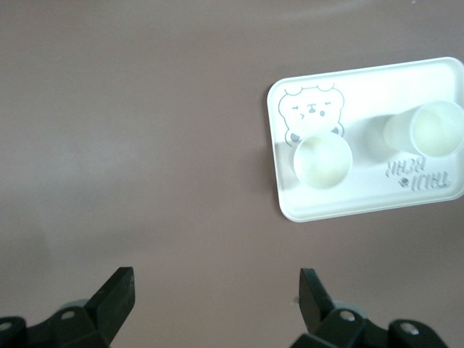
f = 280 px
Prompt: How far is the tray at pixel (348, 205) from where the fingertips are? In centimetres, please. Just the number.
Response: 34.6

